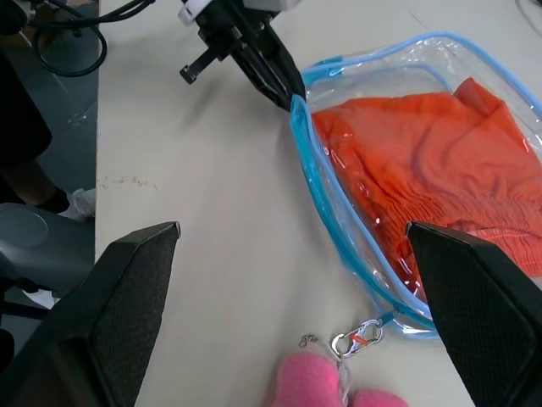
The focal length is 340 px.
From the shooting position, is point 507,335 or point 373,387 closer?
point 507,335

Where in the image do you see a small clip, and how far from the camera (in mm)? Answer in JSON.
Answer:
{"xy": [357, 338], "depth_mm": 209}

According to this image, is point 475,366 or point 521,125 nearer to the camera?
point 475,366

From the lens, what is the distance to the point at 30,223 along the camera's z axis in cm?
39.3

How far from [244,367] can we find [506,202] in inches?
8.52

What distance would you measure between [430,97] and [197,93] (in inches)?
9.02

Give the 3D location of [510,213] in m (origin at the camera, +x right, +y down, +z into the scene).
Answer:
(0.173, 0.007, 0.235)

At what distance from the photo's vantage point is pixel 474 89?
31.4cm

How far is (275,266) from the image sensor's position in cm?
23.9

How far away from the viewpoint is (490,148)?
0.271 meters

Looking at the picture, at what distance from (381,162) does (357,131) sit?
0.126 ft

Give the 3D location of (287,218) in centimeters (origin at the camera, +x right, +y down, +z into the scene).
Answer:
(1.6, 1.2, 26.1)

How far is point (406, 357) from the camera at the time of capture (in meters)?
0.200

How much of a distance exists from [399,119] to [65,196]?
99.8cm

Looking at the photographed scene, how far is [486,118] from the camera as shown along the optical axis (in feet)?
0.963

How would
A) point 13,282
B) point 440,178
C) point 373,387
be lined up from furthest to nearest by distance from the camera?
1. point 13,282
2. point 440,178
3. point 373,387

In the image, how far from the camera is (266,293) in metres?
0.228

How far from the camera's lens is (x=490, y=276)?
0.218 ft
